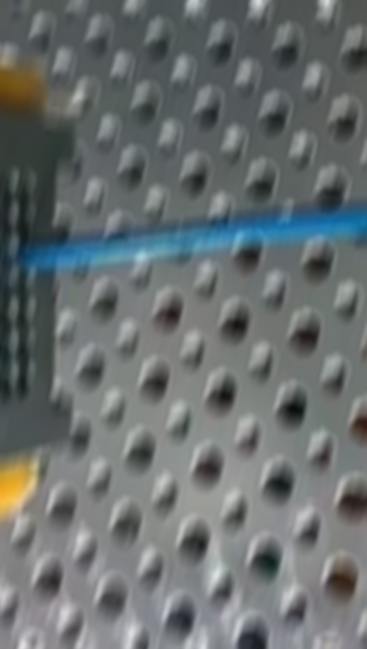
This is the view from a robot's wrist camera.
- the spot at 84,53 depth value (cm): 31
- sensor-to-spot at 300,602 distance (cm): 28
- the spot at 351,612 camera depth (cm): 27
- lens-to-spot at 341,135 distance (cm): 28
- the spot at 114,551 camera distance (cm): 29
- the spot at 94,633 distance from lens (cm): 29
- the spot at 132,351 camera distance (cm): 30
